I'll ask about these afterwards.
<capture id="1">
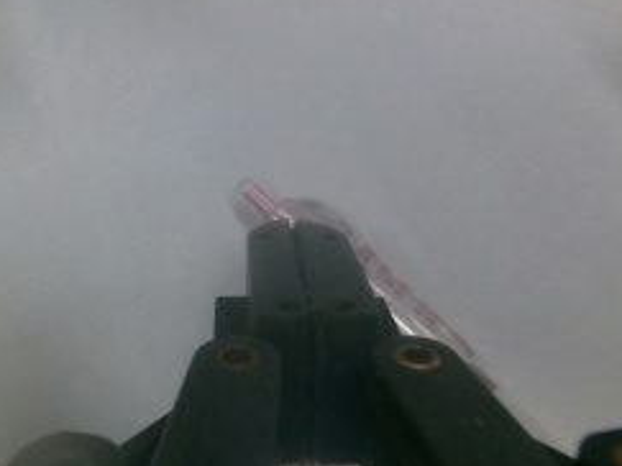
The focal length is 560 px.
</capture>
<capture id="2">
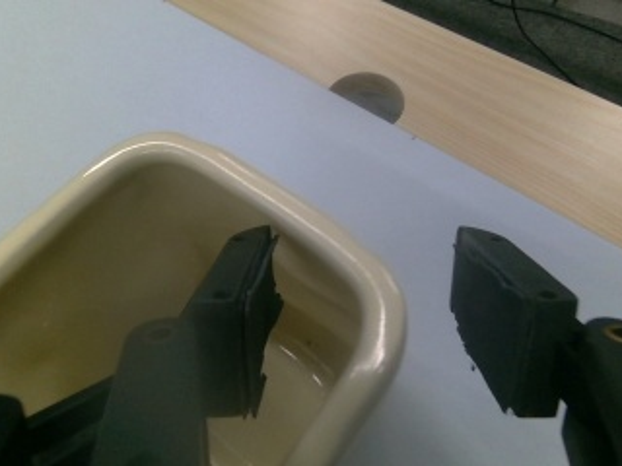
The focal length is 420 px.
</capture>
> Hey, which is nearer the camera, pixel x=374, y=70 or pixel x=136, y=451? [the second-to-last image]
pixel x=136, y=451
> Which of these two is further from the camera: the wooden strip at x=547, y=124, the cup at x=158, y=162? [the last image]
the wooden strip
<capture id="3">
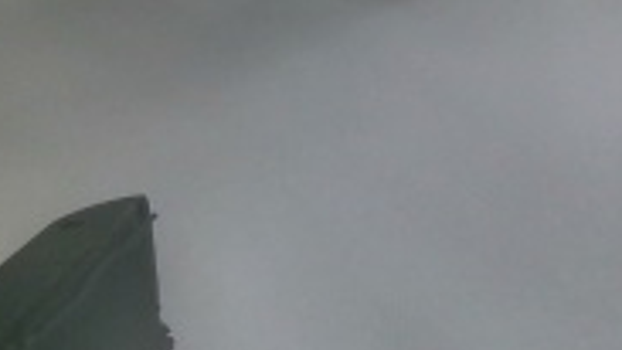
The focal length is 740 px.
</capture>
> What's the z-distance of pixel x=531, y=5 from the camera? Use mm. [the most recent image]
233 millimetres
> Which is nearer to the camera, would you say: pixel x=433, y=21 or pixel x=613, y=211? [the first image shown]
pixel x=613, y=211
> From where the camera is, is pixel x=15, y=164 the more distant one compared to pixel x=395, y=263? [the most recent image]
yes
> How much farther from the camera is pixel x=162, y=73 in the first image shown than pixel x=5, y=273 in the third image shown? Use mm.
68 millimetres
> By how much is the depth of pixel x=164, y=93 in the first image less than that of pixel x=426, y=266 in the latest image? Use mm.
30 millimetres
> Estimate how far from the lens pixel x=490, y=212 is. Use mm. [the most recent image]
183 millimetres
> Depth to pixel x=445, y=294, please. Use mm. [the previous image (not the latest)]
184 millimetres
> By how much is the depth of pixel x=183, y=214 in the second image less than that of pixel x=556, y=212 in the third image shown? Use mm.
61 millimetres
